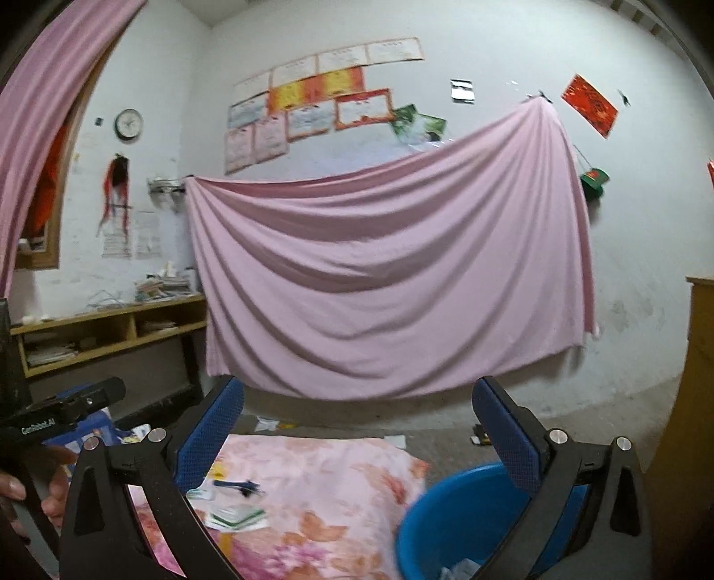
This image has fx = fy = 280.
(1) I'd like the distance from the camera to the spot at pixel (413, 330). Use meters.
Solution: about 1.014 meters
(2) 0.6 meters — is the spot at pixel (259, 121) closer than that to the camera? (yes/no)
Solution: no
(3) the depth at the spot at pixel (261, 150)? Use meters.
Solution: about 1.163 meters
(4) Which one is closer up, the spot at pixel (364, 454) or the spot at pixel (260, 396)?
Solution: the spot at pixel (364, 454)
